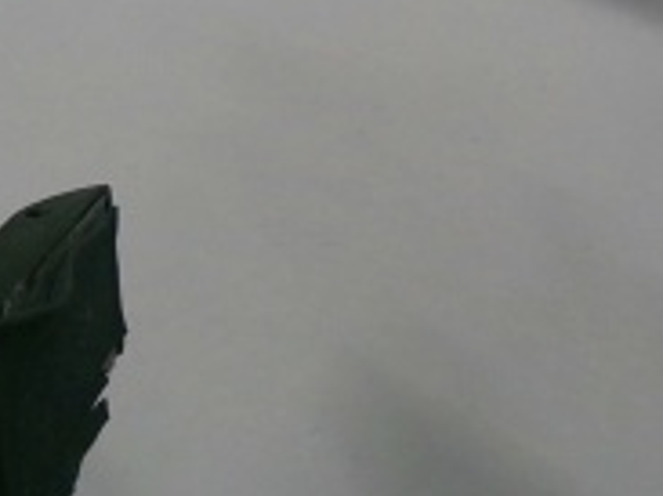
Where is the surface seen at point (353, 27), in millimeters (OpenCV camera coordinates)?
(6, -58, 204)

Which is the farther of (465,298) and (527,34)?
(527,34)

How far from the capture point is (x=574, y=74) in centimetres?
19.8

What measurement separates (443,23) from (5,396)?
165 mm

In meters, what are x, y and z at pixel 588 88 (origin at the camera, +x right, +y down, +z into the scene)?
(0.065, -0.040, 0.196)

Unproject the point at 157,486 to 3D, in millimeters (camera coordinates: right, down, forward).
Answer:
(-32, 43, 147)

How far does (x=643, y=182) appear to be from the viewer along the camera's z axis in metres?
0.18

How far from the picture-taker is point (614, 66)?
7.87 inches

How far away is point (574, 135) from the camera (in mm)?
189

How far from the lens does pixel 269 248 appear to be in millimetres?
172

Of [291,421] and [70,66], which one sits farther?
[70,66]

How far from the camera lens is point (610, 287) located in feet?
0.56

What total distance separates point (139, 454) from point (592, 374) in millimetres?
90

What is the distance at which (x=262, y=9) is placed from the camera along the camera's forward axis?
0.21m

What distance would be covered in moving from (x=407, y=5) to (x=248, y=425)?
0.392 ft

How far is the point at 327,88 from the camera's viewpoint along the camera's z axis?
0.19 m

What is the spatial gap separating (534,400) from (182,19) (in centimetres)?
12.8

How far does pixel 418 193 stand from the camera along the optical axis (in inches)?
7.09

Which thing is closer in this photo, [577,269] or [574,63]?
[577,269]

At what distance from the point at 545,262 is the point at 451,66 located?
58 millimetres

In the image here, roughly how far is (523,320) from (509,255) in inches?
0.61
